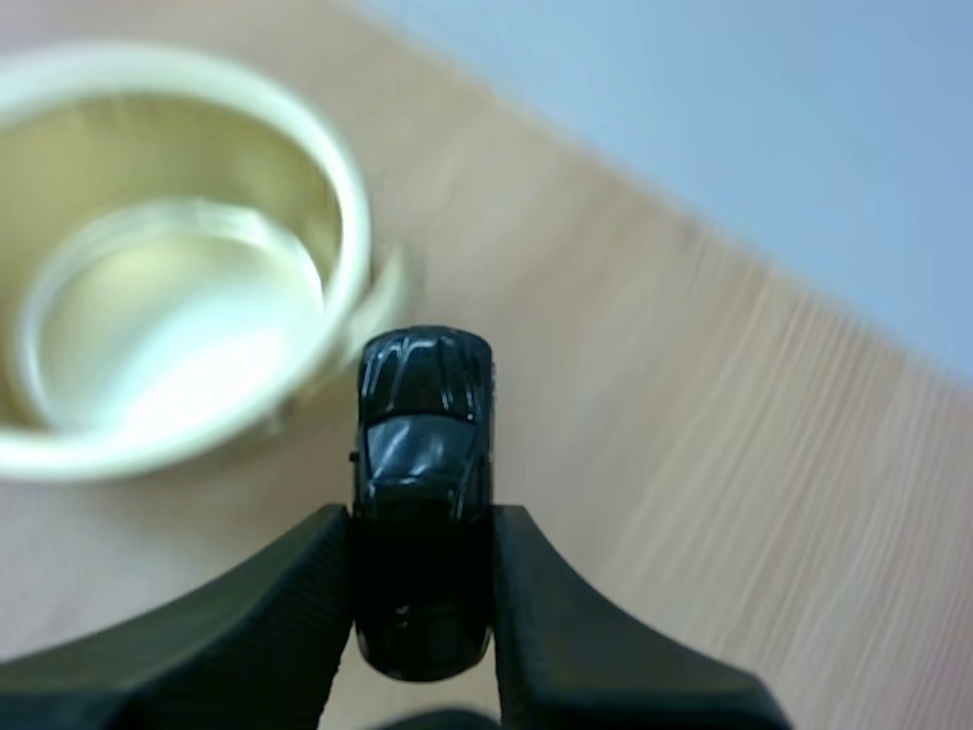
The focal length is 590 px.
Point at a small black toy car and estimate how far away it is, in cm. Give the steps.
Location: (423, 457)
Opposite edges: (419, 680), (424, 326)
Span in the image = √((424 − 419)² + (680 − 326)²) = 354 px
Real span ≈ 6.9 cm
Distance = focal length × real span ÷ span in the image = 590 × 6.9 ÷ 354 = 11.5 cm
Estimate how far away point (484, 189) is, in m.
0.311
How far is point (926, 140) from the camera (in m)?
0.230
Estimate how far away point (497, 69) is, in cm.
32.9
